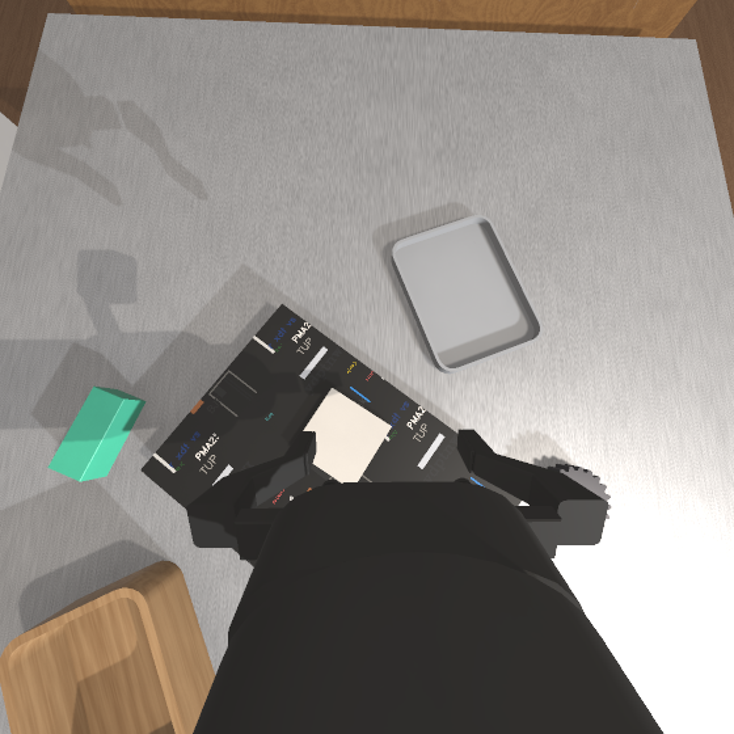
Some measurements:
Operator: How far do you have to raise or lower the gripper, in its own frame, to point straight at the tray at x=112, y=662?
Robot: Down: 19.1cm
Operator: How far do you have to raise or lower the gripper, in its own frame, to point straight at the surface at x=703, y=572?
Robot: Down: 14.8cm
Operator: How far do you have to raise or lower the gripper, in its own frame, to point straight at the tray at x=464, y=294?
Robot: Up: 5.7cm
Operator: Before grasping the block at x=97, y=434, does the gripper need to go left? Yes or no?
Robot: Yes
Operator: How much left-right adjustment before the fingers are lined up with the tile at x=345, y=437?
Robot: Left: 2.5cm
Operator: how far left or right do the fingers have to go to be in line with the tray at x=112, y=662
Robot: Left: 18.9cm
